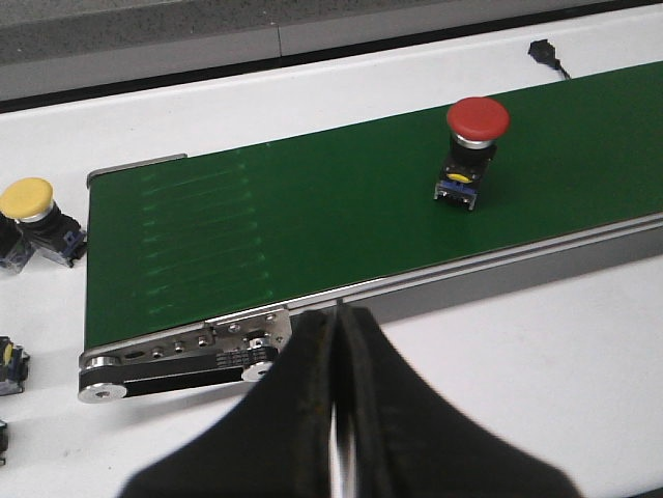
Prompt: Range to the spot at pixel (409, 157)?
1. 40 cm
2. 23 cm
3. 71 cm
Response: 1

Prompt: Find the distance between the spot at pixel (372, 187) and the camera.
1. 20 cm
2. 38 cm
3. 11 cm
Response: 2

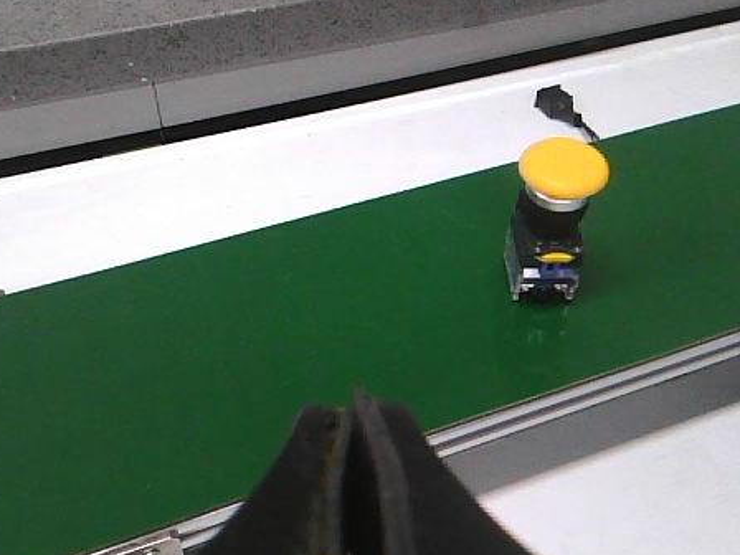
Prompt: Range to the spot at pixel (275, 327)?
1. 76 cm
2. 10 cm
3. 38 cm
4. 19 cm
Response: 3

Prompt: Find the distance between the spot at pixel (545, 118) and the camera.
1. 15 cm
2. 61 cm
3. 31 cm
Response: 2

